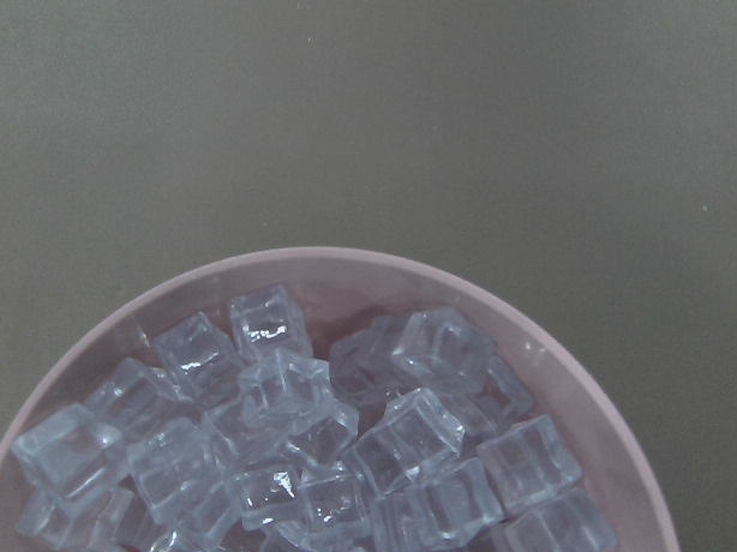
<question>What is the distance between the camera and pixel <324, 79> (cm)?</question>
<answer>28.4</answer>
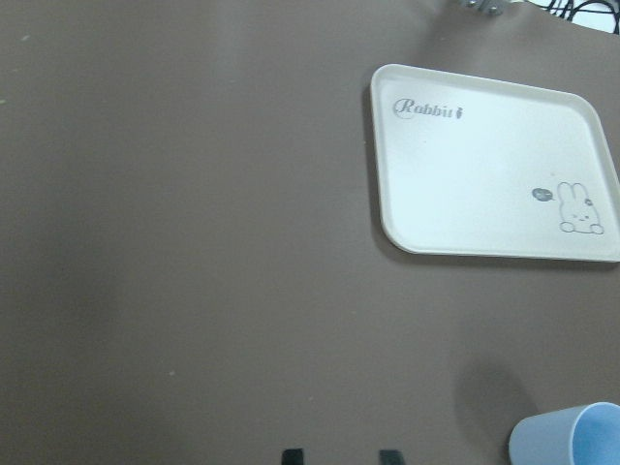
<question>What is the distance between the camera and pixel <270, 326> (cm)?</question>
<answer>37.4</answer>
